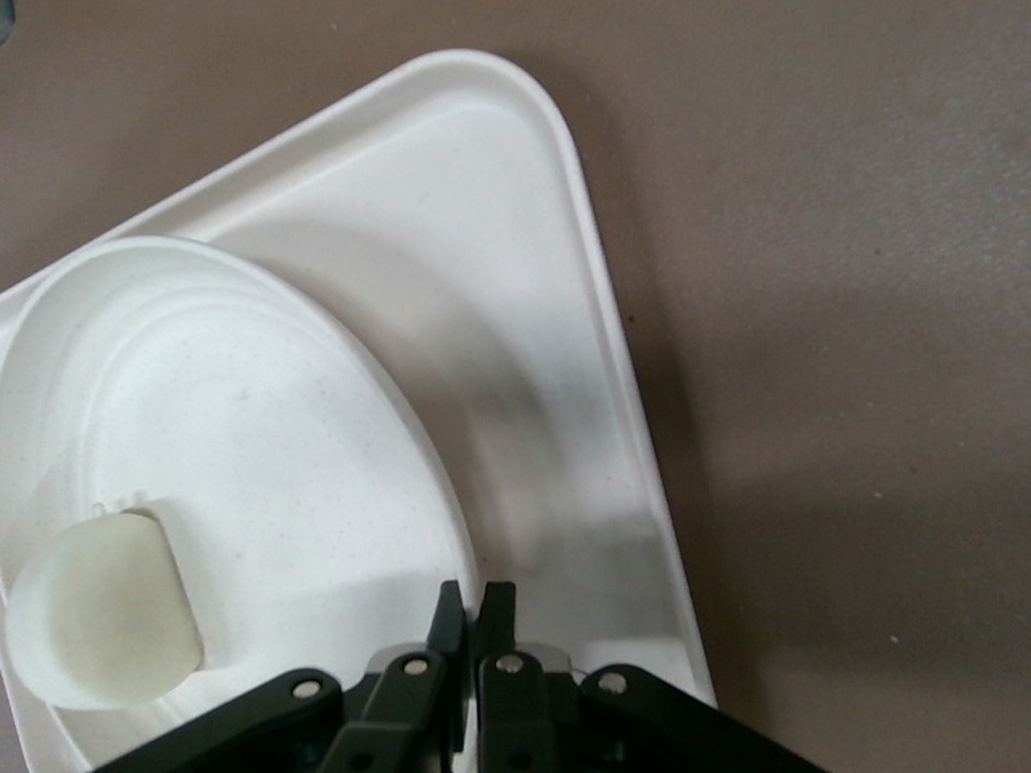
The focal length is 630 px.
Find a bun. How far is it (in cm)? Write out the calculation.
Pixel: (105, 611)
Edges: (66, 530), (125, 707)
Apparent span = sqrt((125 - 66)^2 + (707 - 530)^2) = 187 px
Actual span: about 5.8 cm
Distance = focal length * actual span / apparent span = 630 * 5.8 / 187 = 19.5 cm
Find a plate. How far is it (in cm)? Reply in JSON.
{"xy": [242, 417], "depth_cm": 19.1}
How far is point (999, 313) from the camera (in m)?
0.117
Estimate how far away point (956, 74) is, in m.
0.114
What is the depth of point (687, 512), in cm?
14.8
